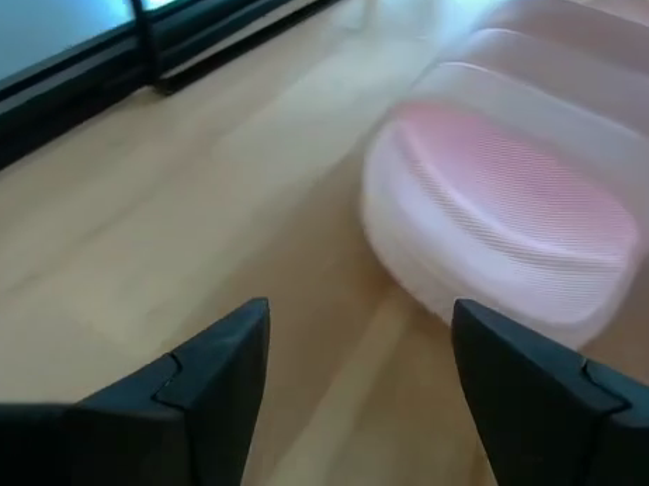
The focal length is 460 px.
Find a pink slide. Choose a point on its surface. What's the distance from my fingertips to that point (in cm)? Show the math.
Where the fingertips would meet: at (365, 319), depth ≈ 11.0 cm
Pink slide: at (538, 148), depth ≈ 13.8 cm
Forward = object depth - fingertip depth = 13.8 - 11.0 = 2.8 cm
Right of the fingertips ≈ 5.6 cm
Down from the fingertips ≈ -4.7 cm
Total distance = sqrt(forward^2 + right^2 + down^2) = sqrt(2.8^2 + 5.6^2 + (-4.7)^2) = 7.8 cm
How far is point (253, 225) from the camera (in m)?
0.17
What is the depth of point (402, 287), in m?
0.16
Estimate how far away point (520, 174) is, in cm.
14.4
